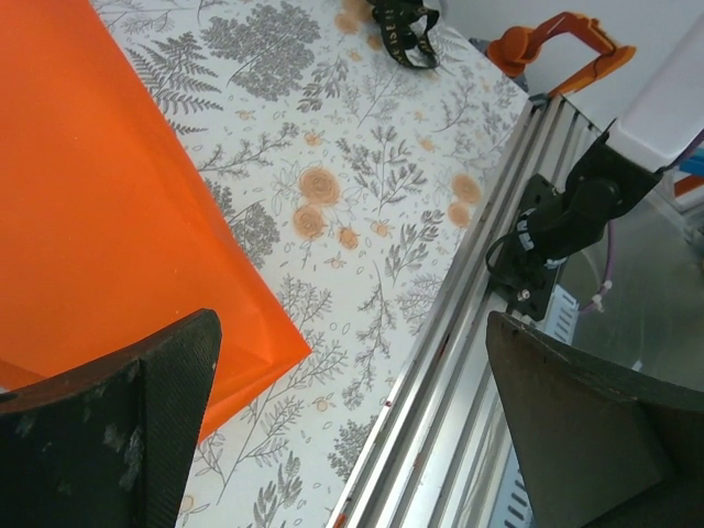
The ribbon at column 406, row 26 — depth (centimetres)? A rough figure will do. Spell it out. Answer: fifty-one centimetres
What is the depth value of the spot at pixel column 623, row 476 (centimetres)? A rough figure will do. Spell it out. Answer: seven centimetres
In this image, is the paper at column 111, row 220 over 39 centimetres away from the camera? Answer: no
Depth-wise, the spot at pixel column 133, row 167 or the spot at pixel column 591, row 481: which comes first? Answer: the spot at pixel column 591, row 481
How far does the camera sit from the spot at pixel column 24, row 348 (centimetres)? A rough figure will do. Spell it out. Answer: twenty-two centimetres
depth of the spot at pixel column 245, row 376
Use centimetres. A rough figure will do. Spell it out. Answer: twenty-seven centimetres
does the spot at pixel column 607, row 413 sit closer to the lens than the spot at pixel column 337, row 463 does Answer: yes
